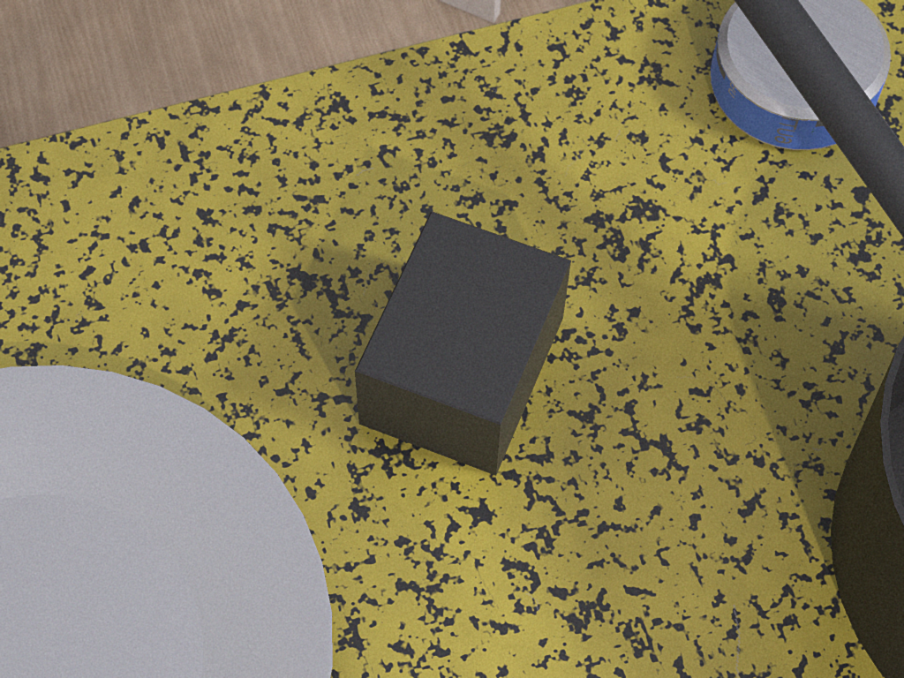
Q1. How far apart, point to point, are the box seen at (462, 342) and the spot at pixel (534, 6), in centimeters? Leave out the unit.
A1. 117.6

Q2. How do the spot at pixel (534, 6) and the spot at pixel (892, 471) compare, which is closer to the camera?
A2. spot at pixel (892, 471)

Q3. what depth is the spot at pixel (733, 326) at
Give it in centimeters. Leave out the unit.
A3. 86.1

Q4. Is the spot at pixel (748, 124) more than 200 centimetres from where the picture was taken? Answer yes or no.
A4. no

